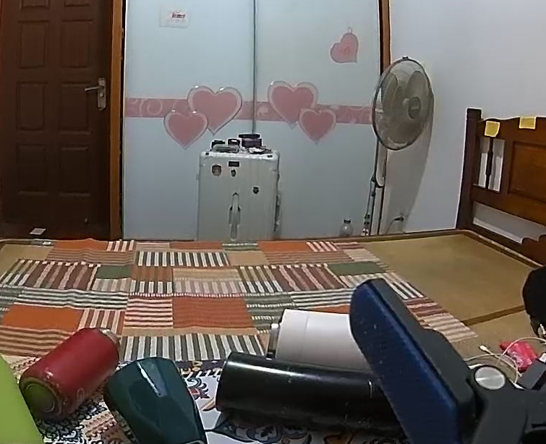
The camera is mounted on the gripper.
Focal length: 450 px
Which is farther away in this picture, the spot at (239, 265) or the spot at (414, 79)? The spot at (414, 79).
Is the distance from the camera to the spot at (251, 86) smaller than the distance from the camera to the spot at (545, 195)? No.
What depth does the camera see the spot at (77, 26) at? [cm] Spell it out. Two hundred forty-nine centimetres.
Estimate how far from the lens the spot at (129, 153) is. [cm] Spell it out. Two hundred twenty-three centimetres.
